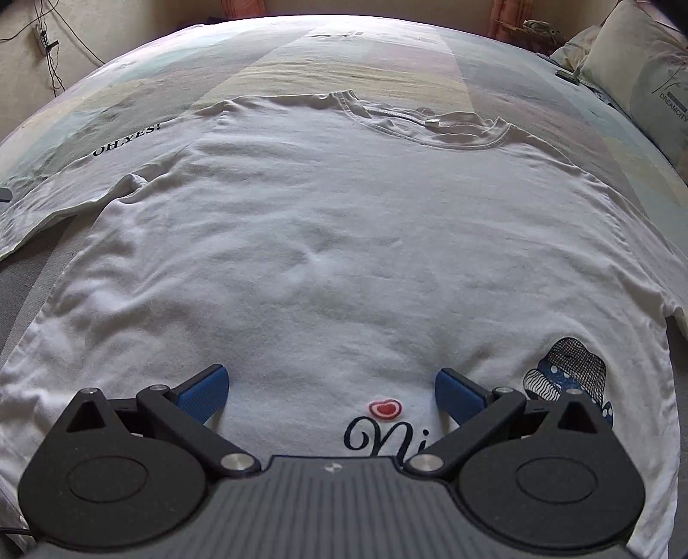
The camera is separated from the white T-shirt @ (336, 241) by 19.6cm.
The estimated distance from the white T-shirt @ (336, 241) to the bed @ (379, 56) is 47.0cm.
The z-distance from the camera to the surface at (302, 241) is 19.5cm.
The estimated depth of the bed @ (379, 56) from the camera is 44.7cm.
